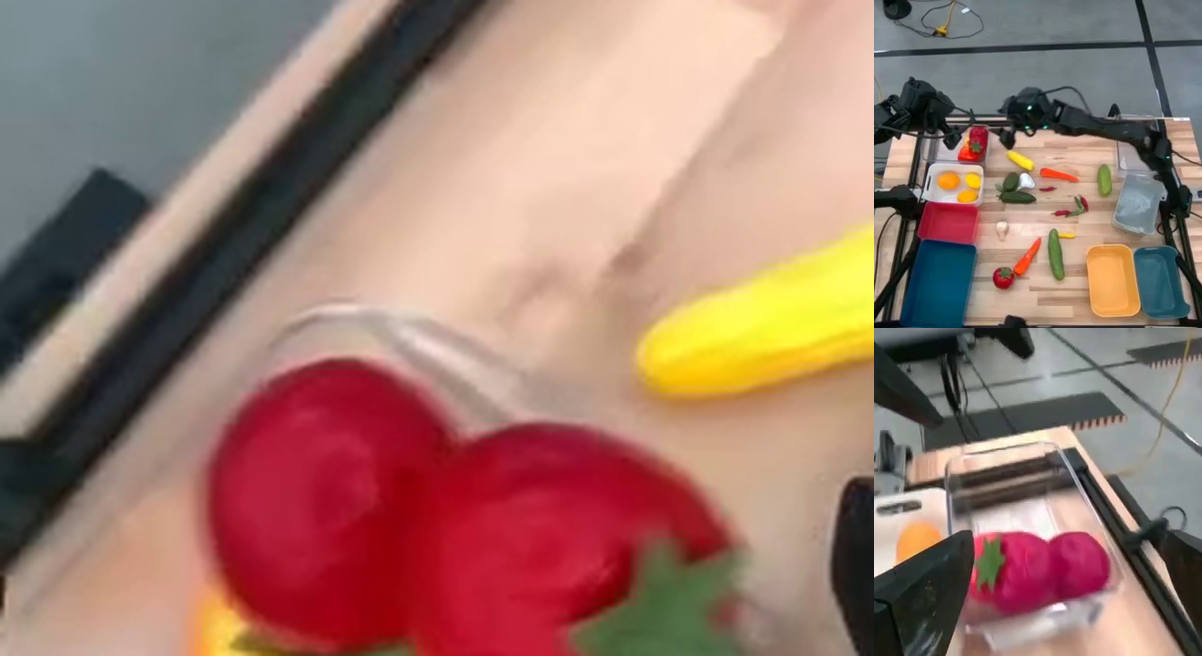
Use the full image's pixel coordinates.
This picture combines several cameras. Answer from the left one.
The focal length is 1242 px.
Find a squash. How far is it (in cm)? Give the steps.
Location: (841, 288)
Endpoints: (821, 245), (868, 362)
Span in pixels = sqrt((868 - 821)^2 + (362 - 245)^2) = 126 px
Actual span ≈ 3.7 cm
Depth = focal length * actual span / span in pixels = 1242 * 3.7 / 126 = 36.5 cm
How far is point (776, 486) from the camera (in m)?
0.37
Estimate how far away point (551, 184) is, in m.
0.42
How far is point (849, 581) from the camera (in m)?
0.11
